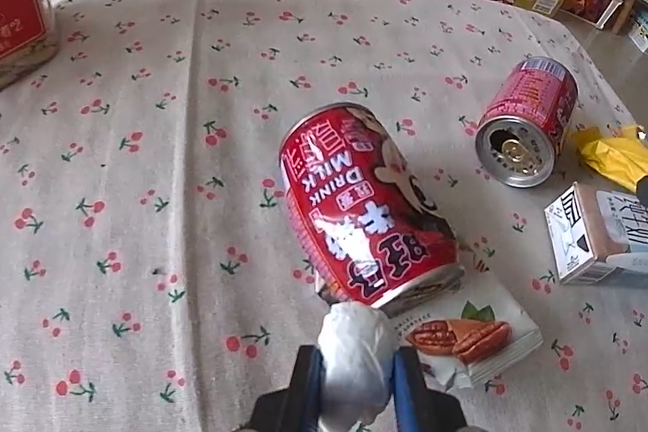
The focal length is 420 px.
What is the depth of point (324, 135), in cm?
16.5
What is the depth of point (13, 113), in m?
0.181
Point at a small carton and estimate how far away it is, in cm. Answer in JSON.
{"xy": [606, 240], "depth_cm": 19.3}
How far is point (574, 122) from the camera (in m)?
0.290
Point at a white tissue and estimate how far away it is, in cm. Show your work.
Location: (356, 342)
Endpoints: (356, 303), (356, 422)
Size in the image = 422 - 303 = 119 px
Real size: about 3.4 cm
Depth = focal length * real size / size in the image = 420 * 3.4 / 119 = 12.0 cm
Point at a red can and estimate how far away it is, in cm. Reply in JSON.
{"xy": [379, 243], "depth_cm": 14.7}
